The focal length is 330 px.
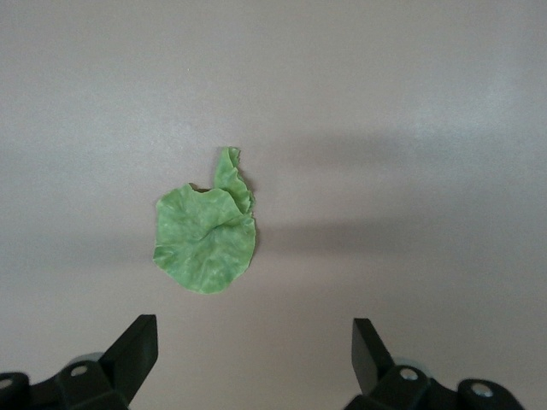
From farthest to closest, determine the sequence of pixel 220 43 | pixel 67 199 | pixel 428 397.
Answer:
pixel 67 199 > pixel 220 43 > pixel 428 397

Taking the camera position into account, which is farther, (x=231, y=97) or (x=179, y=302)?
(x=179, y=302)

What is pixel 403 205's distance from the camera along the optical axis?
340mm

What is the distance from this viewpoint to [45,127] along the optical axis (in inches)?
12.52

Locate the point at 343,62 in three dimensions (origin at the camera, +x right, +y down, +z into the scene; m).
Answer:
(0.064, -0.139, 0.314)

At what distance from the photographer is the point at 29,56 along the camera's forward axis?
30.6cm

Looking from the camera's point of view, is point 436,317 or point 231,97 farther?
point 436,317

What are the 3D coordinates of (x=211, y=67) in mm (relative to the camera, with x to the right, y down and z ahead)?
(-61, -133, 312)

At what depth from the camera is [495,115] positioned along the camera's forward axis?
12.80 inches

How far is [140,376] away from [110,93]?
0.27 m

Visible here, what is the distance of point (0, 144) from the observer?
12.58 inches

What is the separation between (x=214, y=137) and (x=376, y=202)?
175 mm

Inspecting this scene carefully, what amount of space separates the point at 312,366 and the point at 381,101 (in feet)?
0.96

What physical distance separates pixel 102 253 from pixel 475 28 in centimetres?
43.0

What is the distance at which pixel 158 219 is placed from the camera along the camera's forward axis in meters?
0.33

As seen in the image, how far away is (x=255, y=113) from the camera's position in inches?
12.61

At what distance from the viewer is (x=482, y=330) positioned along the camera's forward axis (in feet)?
1.20
